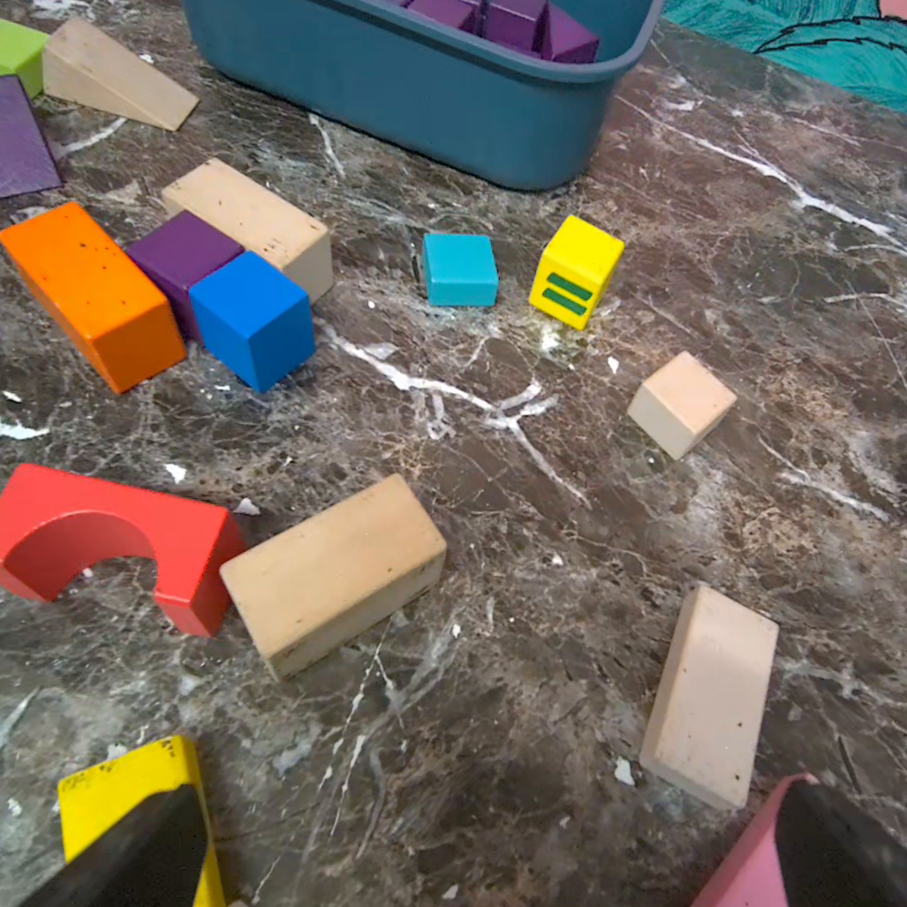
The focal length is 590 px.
If a crop mistakenly cut the orange block seen at (91, 286) out of the photo, which half was kept, right or left? Answer in JSON.

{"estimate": "right"}

Turning the picture 90 degrees clockwise into portrait, which half would hold the orange block seen at (91, 286), the top or bottom? Answer in JSON.

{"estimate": "top"}

